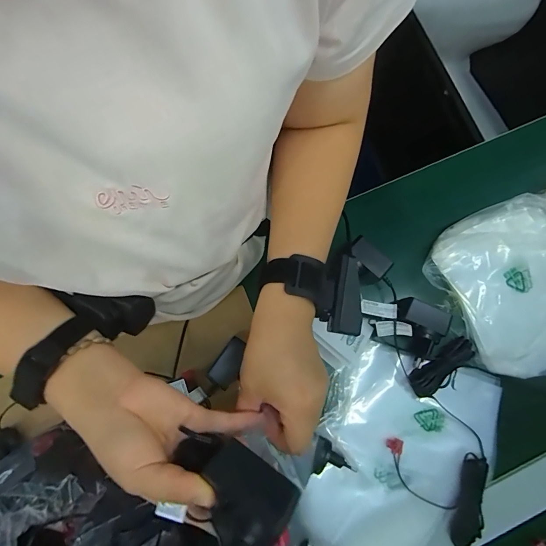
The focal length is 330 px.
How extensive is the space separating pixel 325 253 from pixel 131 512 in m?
0.34

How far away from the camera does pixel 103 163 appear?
158mm

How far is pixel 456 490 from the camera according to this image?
0.39 m

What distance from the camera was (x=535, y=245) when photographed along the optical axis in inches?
16.90

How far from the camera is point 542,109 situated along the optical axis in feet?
2.73

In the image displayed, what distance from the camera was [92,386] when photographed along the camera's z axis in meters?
0.24

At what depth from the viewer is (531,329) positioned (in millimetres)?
409

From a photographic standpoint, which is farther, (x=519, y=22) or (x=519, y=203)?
(x=519, y=22)

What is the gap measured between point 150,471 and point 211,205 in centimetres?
17.2

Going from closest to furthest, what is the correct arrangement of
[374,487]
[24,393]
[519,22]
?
[24,393] < [374,487] < [519,22]

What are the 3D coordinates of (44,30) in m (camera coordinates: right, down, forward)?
(-0.082, -0.087, 0.119)

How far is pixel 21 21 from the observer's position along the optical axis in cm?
11.6

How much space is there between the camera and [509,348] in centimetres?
40.8

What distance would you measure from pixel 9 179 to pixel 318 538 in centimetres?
45.1

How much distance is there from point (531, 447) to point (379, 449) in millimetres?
371

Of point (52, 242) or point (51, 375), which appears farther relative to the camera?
point (51, 375)

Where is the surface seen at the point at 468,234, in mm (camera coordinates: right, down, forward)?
(257, -51, 440)

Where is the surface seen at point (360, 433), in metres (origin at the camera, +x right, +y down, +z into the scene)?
(0.108, 0.197, 0.410)

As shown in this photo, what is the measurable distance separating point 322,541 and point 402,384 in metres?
0.20

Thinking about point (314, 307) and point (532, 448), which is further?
point (532, 448)

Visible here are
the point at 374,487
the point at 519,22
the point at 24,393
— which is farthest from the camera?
the point at 519,22

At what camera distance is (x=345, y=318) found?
0.951 feet

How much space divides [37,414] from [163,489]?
0.30 meters
